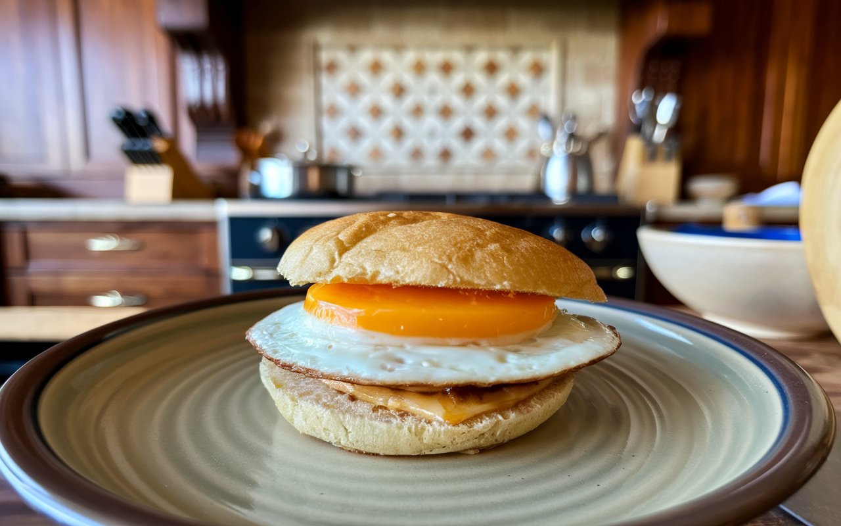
longest extent of the fried egg near 429,336 (cm): 11.8
the breakfast sandwich near 426,333 max extent (cm): 11.4
the bottom bun near 393,424 len (cm): 8.3
real length of the top bun near 436,254 (cm): 9.6
estimated depth of the fried egg near 429,336 (cm): 18.9
